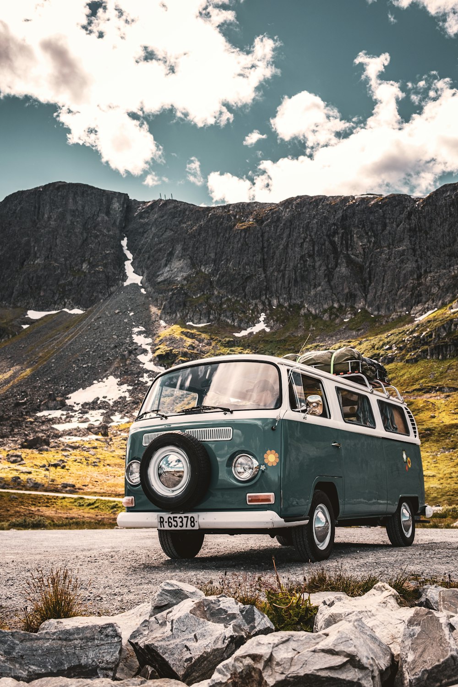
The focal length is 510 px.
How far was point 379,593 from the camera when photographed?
5000 mm

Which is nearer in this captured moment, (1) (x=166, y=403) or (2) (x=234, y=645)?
(2) (x=234, y=645)

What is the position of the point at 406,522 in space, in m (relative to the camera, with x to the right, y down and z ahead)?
(4.25, 4.28, 12.27)

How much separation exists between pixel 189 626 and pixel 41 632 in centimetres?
110

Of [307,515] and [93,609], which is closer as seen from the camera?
[93,609]

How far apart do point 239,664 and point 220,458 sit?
4510 millimetres

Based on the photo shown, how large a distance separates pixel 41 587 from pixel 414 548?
340 inches

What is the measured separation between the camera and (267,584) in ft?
18.4

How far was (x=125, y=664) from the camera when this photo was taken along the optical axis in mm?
3756

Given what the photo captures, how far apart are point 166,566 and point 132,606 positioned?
9.56ft

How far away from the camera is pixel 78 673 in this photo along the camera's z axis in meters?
3.56

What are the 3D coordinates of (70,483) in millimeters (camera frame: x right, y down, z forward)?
(-17568, 15540, 56781)

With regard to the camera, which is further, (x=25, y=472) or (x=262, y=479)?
(x=25, y=472)

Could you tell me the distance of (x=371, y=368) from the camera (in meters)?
12.3

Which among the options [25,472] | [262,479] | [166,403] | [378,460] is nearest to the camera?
[262,479]

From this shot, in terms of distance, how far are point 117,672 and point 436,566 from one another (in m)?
6.06

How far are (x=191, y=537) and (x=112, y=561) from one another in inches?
57.3

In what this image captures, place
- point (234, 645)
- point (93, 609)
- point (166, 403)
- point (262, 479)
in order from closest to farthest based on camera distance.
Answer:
point (234, 645)
point (93, 609)
point (262, 479)
point (166, 403)

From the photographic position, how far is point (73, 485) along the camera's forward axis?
186 feet

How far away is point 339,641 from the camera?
10.5ft

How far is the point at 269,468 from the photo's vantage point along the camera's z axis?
739 cm

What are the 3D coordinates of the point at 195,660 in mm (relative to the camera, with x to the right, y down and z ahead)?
(-225, 2147, 3477)

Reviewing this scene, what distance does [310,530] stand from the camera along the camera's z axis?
8.05m
